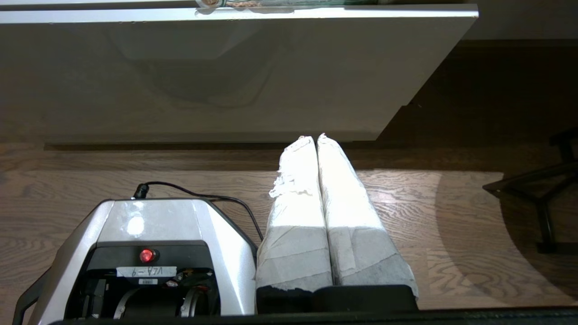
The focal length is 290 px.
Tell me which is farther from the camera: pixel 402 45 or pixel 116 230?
pixel 116 230

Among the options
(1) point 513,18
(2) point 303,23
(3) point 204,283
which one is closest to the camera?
(2) point 303,23

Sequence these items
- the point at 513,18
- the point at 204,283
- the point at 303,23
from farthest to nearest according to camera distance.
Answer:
the point at 513,18 → the point at 204,283 → the point at 303,23

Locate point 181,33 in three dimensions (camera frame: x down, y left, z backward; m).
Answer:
(-0.164, 0.136, -0.365)

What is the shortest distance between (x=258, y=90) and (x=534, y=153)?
35.73 inches

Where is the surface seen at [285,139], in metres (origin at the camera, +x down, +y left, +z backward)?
(-0.068, 0.013, -0.819)

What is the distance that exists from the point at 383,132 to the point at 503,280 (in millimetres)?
546

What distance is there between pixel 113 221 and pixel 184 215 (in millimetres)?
158

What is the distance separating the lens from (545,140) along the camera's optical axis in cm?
90.9

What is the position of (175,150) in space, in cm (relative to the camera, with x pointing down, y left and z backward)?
(-4.3, 36.8, -94.3)

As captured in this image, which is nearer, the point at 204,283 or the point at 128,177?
the point at 204,283

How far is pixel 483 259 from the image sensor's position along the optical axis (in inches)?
33.03

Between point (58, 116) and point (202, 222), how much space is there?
1.345ft

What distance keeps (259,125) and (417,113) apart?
53.7 centimetres

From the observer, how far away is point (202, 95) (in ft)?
1.796

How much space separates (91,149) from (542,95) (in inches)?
58.34

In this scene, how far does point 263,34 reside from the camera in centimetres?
36.7

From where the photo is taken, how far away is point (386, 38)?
14.55 inches

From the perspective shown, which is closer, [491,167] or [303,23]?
[303,23]

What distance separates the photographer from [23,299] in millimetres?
615

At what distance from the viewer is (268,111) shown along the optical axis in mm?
621

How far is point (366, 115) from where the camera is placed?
638mm

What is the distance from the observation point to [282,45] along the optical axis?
0.388 meters
